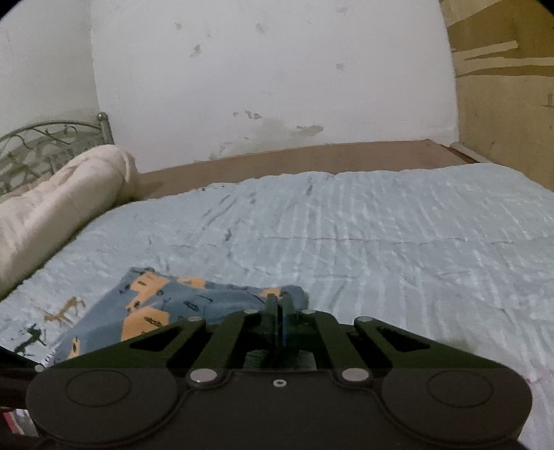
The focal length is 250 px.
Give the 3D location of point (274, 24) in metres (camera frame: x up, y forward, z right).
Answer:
(1.113, 1.017, -0.031)

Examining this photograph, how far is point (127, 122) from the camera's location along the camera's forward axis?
4.908 feet

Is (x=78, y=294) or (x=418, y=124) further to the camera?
(x=418, y=124)

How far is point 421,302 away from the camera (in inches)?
7.83

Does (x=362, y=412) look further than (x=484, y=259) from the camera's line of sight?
No

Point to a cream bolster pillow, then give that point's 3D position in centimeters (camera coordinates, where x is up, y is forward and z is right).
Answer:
[59,204], at (9.4, 54.2, -64.2)

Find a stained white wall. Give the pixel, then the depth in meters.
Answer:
[260,80], 1.198 meters

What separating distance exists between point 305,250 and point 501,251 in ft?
0.816

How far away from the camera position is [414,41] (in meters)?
0.879

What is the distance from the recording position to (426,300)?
0.200 metres

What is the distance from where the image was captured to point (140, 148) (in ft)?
5.187

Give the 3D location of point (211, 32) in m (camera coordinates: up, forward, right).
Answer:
(1.169, 1.092, -0.393)

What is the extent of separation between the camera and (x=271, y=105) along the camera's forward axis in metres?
1.258

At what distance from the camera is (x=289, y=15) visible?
0.975m

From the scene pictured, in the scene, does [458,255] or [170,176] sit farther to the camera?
[170,176]

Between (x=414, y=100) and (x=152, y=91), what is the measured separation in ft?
5.133

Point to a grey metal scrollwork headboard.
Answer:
[45,149]

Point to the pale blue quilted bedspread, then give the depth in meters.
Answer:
[381,235], 0.309 meters

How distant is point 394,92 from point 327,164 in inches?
24.47

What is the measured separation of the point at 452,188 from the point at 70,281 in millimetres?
702

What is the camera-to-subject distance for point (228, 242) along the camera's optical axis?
377 millimetres
